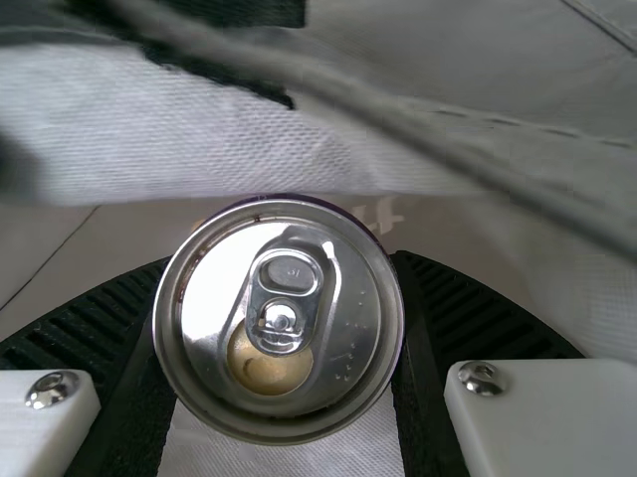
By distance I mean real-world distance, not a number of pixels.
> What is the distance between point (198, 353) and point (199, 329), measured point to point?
0.5 cm
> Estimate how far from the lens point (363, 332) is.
8.5 cm
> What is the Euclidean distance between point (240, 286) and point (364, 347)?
3.0 cm
